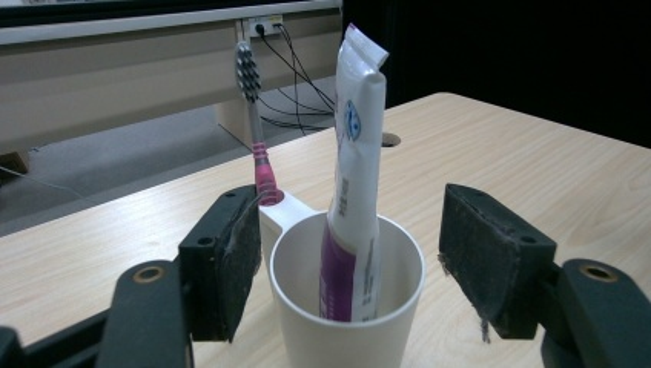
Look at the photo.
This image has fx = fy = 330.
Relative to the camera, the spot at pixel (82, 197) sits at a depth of 60.0 inches.
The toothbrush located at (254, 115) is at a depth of 7.5 inches.
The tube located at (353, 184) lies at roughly 4.4 inches from the camera.
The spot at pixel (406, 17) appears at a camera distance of 51.2 inches.
